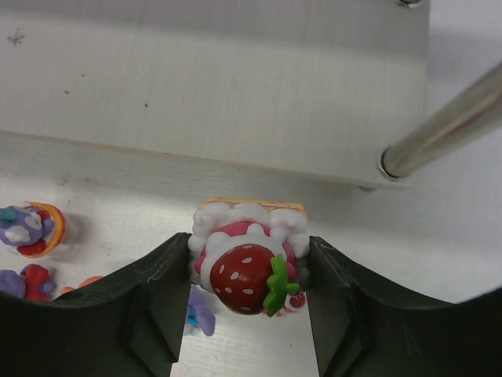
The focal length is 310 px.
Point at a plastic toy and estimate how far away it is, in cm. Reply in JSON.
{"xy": [248, 245], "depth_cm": 10.9}
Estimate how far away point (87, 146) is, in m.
0.267
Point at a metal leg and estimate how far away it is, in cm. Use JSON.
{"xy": [473, 114], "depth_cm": 14.4}
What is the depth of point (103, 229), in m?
0.309
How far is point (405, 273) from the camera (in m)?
0.289
